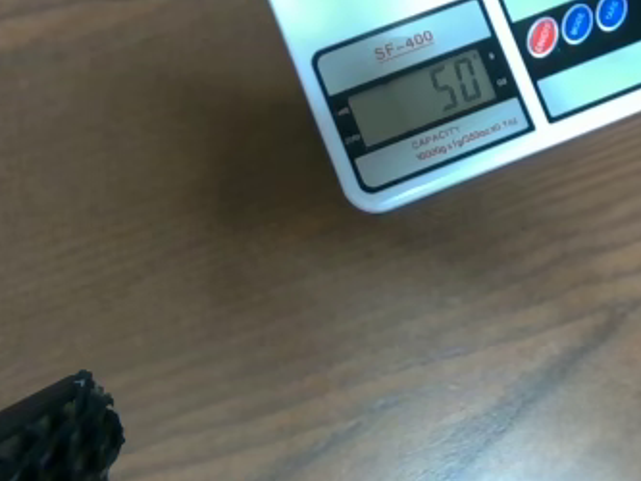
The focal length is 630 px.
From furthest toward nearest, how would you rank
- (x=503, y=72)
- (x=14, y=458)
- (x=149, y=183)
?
(x=149, y=183) → (x=503, y=72) → (x=14, y=458)

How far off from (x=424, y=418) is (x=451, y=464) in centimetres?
1.8

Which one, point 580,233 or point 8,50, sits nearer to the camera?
point 580,233

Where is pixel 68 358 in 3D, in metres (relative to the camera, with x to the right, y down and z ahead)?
(-0.088, 0.041, 0.236)

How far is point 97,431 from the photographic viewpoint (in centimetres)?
10.4

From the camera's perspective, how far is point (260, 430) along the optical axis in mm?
228

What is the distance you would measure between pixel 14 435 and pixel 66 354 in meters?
0.162

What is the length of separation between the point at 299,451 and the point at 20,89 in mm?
171

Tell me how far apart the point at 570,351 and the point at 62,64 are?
0.220 meters

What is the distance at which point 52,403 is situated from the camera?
92mm

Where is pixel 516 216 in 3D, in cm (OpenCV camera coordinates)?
(7.4, -0.9, 22.9)

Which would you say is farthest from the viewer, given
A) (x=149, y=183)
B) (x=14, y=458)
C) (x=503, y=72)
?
(x=149, y=183)

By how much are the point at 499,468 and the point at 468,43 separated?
153 mm

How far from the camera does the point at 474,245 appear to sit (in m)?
0.229

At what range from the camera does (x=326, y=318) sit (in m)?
0.230

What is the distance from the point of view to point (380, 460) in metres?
0.223

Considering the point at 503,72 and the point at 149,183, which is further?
the point at 149,183

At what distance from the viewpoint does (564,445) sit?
0.218m

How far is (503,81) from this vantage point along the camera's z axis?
220mm

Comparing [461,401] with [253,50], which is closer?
[461,401]

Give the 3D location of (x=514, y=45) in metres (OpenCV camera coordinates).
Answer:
(0.072, -0.072, 0.220)

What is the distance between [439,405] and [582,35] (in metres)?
0.146

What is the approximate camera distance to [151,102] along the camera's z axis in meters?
0.245
